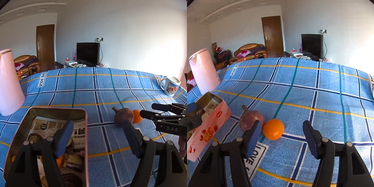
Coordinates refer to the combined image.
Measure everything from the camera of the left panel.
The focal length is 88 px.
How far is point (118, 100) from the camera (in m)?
0.30
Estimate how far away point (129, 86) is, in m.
0.37
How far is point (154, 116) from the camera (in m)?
0.15
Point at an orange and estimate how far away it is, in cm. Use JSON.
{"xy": [137, 116], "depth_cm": 20.7}
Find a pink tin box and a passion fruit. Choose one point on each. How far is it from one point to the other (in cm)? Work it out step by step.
Pink tin box: pixel (77, 113), depth ≈ 19.4 cm
Passion fruit: pixel (122, 117), depth ≈ 18.5 cm
Gap in the image plane ≈ 10.1 cm
Depth gap = 19.4 - 18.5 = 0.9 cm
Distance = sqrt(gap in the image plane^2 + depth gap^2) = sqrt(10.1^2 + 0.9^2) = 10.1 cm
